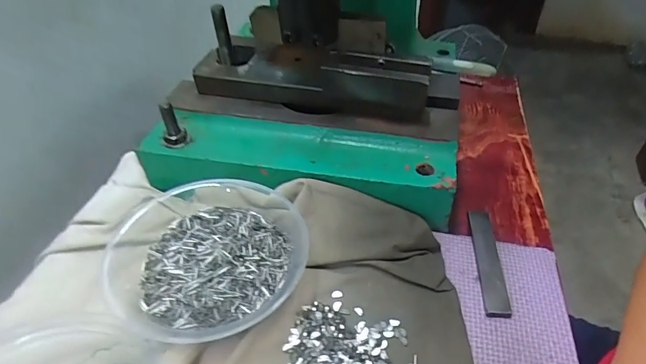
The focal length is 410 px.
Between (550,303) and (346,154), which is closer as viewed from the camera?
(550,303)

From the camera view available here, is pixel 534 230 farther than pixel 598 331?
No

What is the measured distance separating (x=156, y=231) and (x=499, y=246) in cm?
27.8

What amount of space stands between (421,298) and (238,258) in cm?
13.1

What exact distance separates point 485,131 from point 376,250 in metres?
0.231

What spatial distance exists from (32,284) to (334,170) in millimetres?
231

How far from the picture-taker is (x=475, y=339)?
26.5cm

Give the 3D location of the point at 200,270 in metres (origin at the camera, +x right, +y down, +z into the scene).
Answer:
(-0.080, 0.059, 0.285)

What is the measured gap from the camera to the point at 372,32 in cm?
33.9

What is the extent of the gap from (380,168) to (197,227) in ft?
0.470

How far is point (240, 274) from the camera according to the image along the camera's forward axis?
0.934 ft

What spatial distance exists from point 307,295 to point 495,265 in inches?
5.66

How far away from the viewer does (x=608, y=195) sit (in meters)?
1.355

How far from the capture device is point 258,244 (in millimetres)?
299

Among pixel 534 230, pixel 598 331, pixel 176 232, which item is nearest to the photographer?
pixel 176 232

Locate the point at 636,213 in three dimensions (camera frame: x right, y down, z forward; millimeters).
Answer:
(1057, 105, 1274)

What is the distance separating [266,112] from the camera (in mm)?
367

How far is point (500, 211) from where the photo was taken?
14.21 inches

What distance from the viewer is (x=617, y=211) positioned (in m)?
1.293

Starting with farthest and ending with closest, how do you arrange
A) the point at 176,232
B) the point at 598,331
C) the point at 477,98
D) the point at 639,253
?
1. the point at 639,253
2. the point at 477,98
3. the point at 598,331
4. the point at 176,232

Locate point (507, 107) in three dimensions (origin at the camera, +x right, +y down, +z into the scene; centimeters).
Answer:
(22.5, -9.1, 48.4)

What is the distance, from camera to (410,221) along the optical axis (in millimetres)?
316

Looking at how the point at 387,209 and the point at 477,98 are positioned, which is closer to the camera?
the point at 387,209
